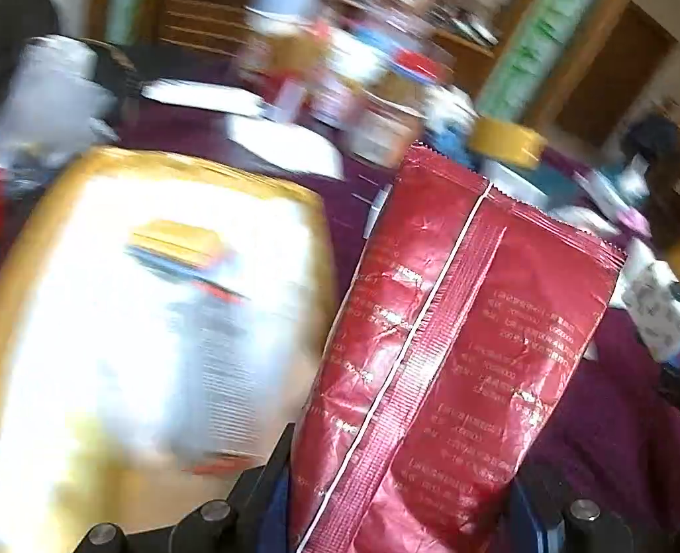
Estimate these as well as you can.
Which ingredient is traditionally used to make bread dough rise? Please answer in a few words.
Yeast
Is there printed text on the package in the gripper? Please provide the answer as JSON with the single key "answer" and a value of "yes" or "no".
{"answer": "yes"}
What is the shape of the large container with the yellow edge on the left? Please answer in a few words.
Rectangular with rounded corners
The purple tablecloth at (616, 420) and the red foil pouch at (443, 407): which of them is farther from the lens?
The purple tablecloth, it's more distant.
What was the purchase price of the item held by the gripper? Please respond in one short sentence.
The price cannot be determined from the photo.
